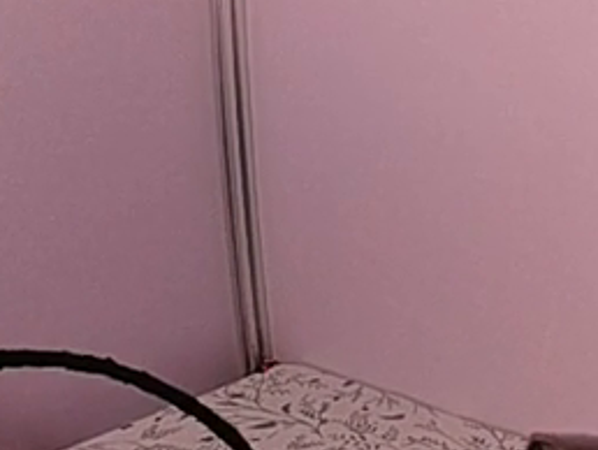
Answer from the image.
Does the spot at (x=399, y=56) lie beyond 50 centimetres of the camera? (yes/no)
yes

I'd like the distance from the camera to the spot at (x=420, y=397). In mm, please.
Around 823 millimetres.

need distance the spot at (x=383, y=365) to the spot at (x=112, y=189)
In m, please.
The distance is about 0.365 metres.

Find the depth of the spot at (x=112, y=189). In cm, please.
Its depth is about 88.6 centimetres.

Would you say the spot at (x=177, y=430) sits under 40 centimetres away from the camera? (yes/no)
no

